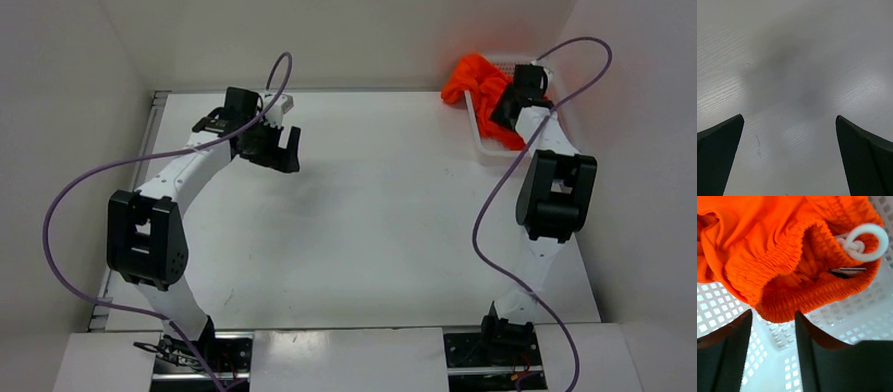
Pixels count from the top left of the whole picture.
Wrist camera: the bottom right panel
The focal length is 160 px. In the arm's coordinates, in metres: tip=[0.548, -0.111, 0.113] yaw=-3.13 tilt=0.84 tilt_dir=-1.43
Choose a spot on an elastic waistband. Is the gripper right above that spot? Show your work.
Elastic waistband: at (779, 298)
Going straight down, the gripper lands at: (777, 309)
Error right in the picture ≈ 0.001 m
Error up in the picture ≈ 0.011 m
Picture right, in the arm's axes = (cos(yaw), sin(yaw)) = (cos(-3.13), sin(-3.13)) = (-1.000, -0.012)
Picture up, in the arm's axes = (-sin(yaw), cos(yaw)) = (0.012, -1.000)
Move = error right · picture right + error up · picture up = 0.001 · (-1.000, -0.012) + 0.011 · (0.012, -1.000) = (-0.001, -0.011) m
Target = tip + move = (0.548, -0.111) + (-0.001, -0.011) = (0.547, -0.122) m
Distance to move = √((-0.001)² + (-0.011)²) = 0.011 m
Lined up (within 0.02 m)? 0.011 < 0.02, so yes
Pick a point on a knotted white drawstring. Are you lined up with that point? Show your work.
Knotted white drawstring: at (855, 245)
Going straight down, the gripper lands at: (777, 309)
Error right in the picture ≈ 0.076 m
Error up in the picture ≈ 0.063 m
Picture right, in the arm's axes = (cos(yaw), sin(yaw)) = (cos(-3.13), sin(-3.13)) = (-1.000, -0.012)
Picture up, in the arm's axes = (-sin(yaw), cos(yaw)) = (0.012, -1.000)
Move = error right · picture right + error up · picture up = 0.076 · (-1.000, -0.012) + 0.063 · (0.012, -1.000) = (-0.075, -0.064) m
Target = tip + move = (0.548, -0.111) + (-0.075, -0.064) = (0.473, -0.175) m
Distance to move = √((-0.075)² + (-0.064)²) = 0.099 m
Lined up (within 0.02 m)? 0.099 ≥ 0.02, so no
